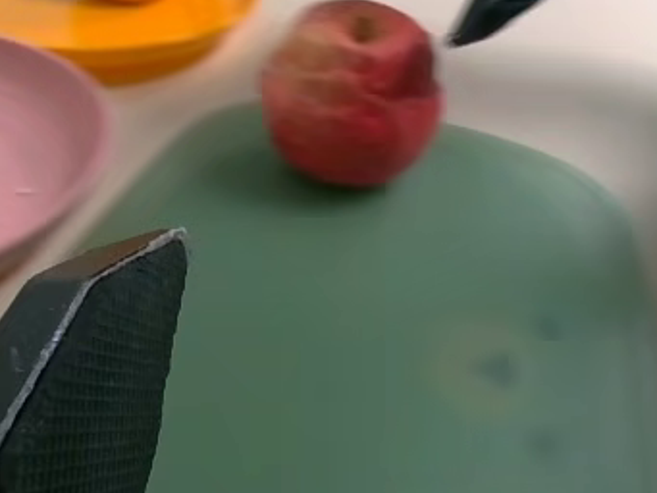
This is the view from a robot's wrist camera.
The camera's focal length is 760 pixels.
Estimate depth: pixel x=532, y=395.
(A) 9.6 inches
(B) 2.1 inches
(C) 5.8 inches
(D) 3.4 inches
(A) 9.6 inches
camera to pixel x=534, y=139 distance pls
(A) 4.2 inches
(B) 15.0 inches
(C) 28.3 inches
(D) 7.9 inches
(B) 15.0 inches
Which sits further from the lens, pixel x=89, y=397 or pixel x=56, y=51?
(A) pixel x=89, y=397
(B) pixel x=56, y=51
(B) pixel x=56, y=51
how far is pixel x=89, y=397 from pixel x=361, y=139 in real life
(A) 8.9 inches
(B) 5.2 inches
(A) 8.9 inches
the depth at pixel x=361, y=139?
(A) 11.4 inches
(B) 20.1 inches
(A) 11.4 inches
